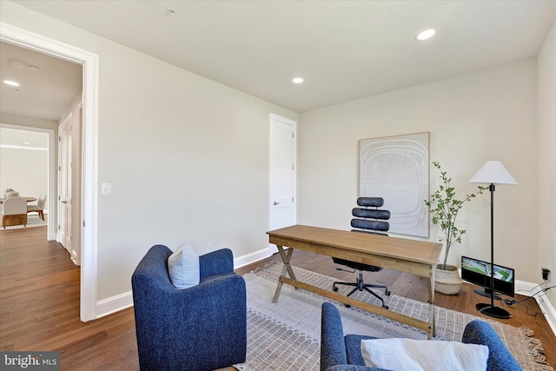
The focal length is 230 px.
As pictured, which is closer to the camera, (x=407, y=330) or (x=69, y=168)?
(x=407, y=330)

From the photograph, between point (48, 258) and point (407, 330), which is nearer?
point (407, 330)

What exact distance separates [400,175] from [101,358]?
13.0 ft

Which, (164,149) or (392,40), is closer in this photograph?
(392,40)

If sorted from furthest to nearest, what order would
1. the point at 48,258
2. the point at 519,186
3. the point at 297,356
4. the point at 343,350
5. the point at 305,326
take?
the point at 48,258, the point at 519,186, the point at 305,326, the point at 297,356, the point at 343,350

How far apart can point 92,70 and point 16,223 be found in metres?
7.33

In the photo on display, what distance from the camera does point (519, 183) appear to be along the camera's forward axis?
2746mm

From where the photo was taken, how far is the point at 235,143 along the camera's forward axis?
363 cm

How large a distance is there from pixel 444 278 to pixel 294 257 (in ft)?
6.99

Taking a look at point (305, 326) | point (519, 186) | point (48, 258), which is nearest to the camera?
point (305, 326)

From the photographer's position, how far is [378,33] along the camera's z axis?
7.30 ft

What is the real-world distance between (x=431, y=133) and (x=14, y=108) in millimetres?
7073

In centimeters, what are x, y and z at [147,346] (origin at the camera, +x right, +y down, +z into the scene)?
(-79, 97, 141)

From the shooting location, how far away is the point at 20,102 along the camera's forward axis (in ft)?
13.0

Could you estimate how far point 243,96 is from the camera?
3.76 m

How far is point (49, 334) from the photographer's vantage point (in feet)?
6.56

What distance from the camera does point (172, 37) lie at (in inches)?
91.0

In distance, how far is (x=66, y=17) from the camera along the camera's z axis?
79.3 inches

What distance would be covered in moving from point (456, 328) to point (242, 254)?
8.91ft

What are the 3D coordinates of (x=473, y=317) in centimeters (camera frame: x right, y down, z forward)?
(188, 127, 224)

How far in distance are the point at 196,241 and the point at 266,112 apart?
2474 millimetres

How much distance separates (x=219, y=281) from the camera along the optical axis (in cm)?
159

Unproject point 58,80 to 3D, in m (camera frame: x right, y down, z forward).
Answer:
(-2.96, -1.42, 3.15)
